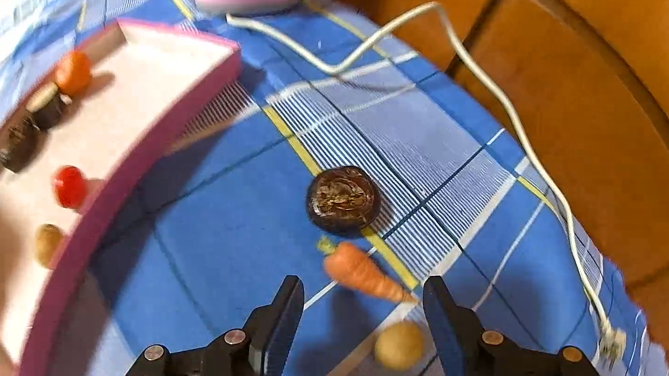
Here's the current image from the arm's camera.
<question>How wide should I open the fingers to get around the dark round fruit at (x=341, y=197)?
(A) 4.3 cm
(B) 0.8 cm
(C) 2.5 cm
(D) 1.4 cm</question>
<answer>(A)</answer>
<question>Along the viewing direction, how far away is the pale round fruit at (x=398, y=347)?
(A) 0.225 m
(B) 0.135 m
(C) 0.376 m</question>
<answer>(B)</answer>
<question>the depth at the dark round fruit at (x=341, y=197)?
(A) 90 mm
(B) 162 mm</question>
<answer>(B)</answer>
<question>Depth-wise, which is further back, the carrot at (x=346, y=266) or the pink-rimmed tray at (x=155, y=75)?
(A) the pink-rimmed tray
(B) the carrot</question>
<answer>(A)</answer>
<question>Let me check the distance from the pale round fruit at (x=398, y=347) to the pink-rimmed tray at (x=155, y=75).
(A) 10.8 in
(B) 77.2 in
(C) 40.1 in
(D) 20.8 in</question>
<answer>(A)</answer>
